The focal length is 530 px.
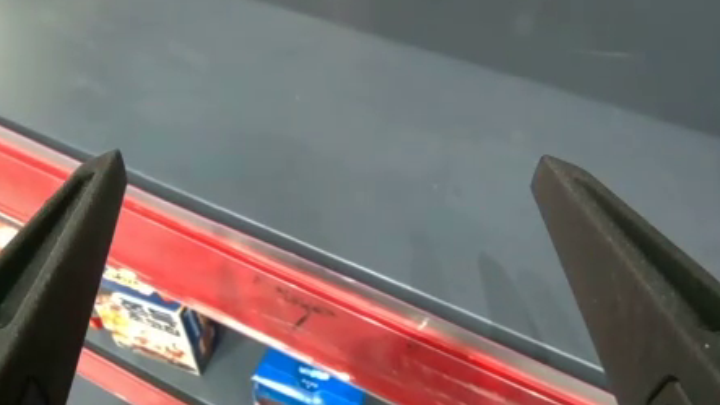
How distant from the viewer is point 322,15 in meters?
0.30

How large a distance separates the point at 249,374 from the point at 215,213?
377 millimetres

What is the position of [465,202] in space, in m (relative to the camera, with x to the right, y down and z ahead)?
(0.044, 0.000, 0.233)

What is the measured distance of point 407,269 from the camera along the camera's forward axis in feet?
0.70

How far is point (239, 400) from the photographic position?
53.3cm

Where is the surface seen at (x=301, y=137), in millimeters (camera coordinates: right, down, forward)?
(-28, -30, 246)

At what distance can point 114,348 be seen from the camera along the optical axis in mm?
553

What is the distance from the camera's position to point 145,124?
24.1 centimetres

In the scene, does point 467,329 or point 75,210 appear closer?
point 75,210

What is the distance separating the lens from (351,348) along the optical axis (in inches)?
8.63

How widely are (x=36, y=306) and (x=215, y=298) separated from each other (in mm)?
164

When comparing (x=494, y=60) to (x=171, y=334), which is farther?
(x=171, y=334)

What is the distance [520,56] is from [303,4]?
125mm

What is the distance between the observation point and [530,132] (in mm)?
259

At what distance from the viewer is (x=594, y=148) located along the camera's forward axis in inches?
10.08

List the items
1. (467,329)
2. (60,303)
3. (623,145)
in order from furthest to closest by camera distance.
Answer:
(623,145)
(467,329)
(60,303)

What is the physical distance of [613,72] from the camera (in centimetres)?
28.6

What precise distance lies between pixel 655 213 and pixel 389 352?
12.7 centimetres

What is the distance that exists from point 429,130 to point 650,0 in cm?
17.5

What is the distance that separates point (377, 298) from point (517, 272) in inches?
2.22

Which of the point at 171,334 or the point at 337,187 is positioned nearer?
the point at 337,187

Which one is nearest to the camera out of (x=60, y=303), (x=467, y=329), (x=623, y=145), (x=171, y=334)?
(x=60, y=303)

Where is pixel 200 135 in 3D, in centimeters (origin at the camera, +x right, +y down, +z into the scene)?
(-7.5, -3.1, 24.1)
